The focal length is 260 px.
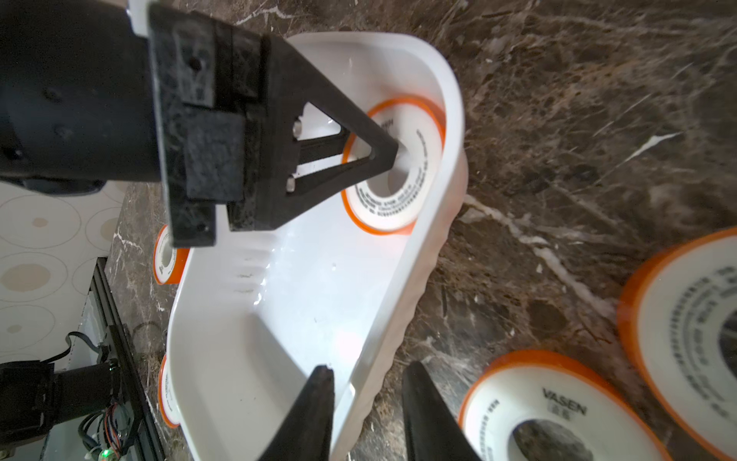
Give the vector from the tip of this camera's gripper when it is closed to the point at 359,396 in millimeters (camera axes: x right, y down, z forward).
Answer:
(-4, 14, 12)

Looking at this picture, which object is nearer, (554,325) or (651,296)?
(651,296)

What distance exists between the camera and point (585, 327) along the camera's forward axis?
0.385ft

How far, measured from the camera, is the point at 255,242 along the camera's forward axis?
227 millimetres

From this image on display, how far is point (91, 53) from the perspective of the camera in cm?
7.4

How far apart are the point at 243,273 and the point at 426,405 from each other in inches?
8.01

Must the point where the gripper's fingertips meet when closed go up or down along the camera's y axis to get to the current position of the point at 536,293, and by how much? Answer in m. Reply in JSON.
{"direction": "up", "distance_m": 0.021}

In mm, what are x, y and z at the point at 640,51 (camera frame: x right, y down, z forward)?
(125, -76, 118)

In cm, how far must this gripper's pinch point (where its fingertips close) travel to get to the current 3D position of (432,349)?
7.1

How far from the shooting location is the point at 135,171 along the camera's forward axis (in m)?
0.09

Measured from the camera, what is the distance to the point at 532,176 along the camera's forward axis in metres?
0.14

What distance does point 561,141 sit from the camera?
0.427 feet

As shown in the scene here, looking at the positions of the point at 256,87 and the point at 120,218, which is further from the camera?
the point at 120,218

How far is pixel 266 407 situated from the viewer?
200 mm

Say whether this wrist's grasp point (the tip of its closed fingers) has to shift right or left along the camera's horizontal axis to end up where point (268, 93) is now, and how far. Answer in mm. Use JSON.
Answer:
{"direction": "left", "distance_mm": 34}

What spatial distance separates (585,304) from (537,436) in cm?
6.3

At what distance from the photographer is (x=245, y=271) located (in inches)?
9.07

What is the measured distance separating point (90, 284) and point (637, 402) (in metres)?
0.90

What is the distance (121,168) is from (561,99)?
194 millimetres

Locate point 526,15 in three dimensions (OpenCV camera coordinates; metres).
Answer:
(0.091, -0.113, 0.146)

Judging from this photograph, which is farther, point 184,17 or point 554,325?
point 554,325

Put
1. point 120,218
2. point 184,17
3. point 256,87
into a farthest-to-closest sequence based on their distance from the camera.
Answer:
point 120,218 > point 256,87 > point 184,17

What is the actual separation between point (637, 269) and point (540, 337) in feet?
0.16

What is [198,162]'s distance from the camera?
0.265 feet

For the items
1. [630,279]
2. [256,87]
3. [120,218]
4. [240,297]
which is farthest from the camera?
[120,218]

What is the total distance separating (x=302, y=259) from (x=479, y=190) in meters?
0.14

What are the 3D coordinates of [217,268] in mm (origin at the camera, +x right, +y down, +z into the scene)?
(-126, 31, 217)
